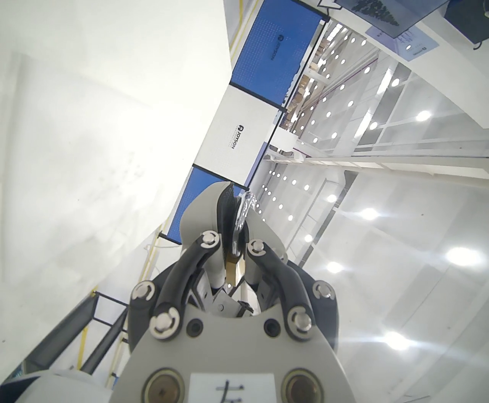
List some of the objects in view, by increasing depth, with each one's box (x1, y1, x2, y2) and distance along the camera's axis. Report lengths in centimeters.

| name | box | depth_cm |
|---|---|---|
| blue partition panel | [231, 0, 321, 105] | 261.8 |
| white partition panel | [195, 85, 277, 185] | 306.1 |
| blue partition panel | [167, 167, 243, 243] | 328.6 |
| ceiling light | [384, 332, 410, 350] | 497.8 |
| ceiling light | [416, 110, 431, 122] | 628.9 |
| ceiling light | [360, 208, 379, 221] | 717.9 |
| ceiling light | [326, 261, 343, 274] | 774.8 |

